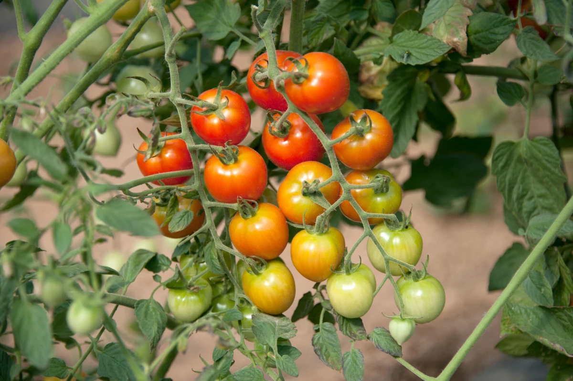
**Question:** What depth would a depth sensor at the camera report for the green unripe tomato at pixel (395, 247)?
**Answer:** 19 inches.

**Question:** What depth would a depth sensor at the camera report for the green leaf at pixel (529, 177)?
**Answer:** 24 inches.

**Question:** What depth would a depth sensor at the camera report for the cluster of tomatoes at pixel (293, 195)?
**Answer:** 19 inches.

**Question:** What depth would a depth sensor at the camera report for the ripening tomato at pixel (319, 84)?
**Answer:** 18 inches.

**Question:** What depth would a depth sensor at the camera report for pixel (114, 55)?
**Answer:** 21 inches.

